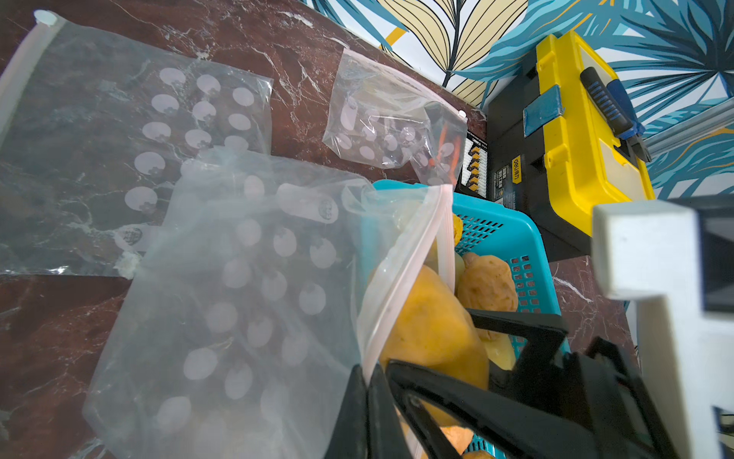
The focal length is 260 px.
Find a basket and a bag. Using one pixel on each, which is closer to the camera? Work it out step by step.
Basket: pixel (500, 231), depth ≈ 35.8 cm
Bag: pixel (391, 125), depth ≈ 43.7 cm
Compare the depths: 35.8 < 43.7
Closer to the camera: basket
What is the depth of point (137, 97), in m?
0.285
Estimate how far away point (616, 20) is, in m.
0.451
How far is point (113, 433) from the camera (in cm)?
20.0
